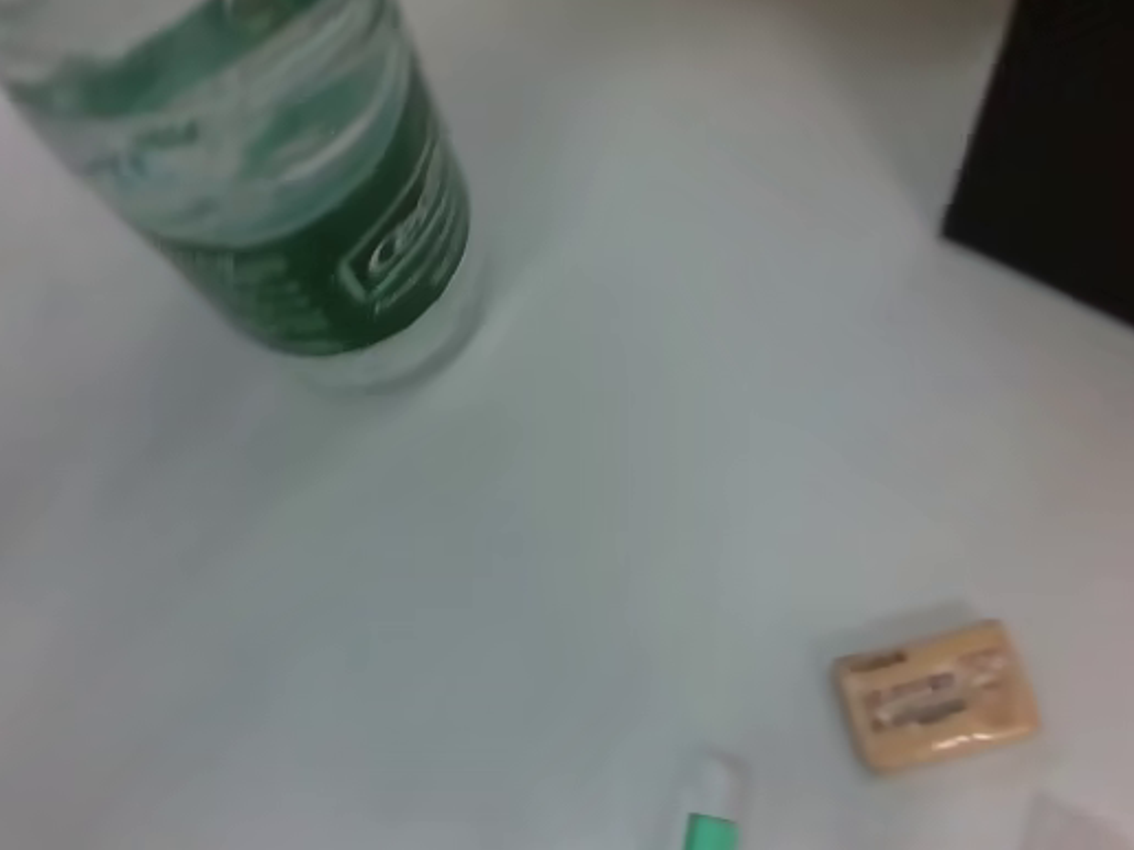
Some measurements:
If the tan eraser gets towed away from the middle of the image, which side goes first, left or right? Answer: right
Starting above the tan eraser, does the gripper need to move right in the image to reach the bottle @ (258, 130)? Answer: no
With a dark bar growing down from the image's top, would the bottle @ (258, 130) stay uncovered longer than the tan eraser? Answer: no
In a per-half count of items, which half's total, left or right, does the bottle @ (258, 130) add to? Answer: left
